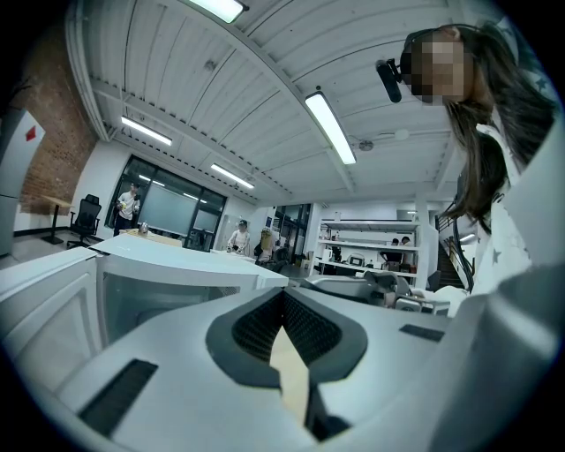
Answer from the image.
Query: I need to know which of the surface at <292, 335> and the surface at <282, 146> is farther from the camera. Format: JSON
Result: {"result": "surface at <282, 146>"}
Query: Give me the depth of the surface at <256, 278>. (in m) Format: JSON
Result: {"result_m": 0.33}
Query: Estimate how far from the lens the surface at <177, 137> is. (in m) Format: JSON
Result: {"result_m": 2.23}
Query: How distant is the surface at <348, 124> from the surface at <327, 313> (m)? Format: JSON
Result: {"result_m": 2.37}
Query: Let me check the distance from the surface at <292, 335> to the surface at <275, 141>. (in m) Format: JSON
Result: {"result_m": 2.78}
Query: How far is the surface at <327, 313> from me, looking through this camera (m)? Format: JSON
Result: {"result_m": 0.06}
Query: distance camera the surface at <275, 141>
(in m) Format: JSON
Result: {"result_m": 2.30}
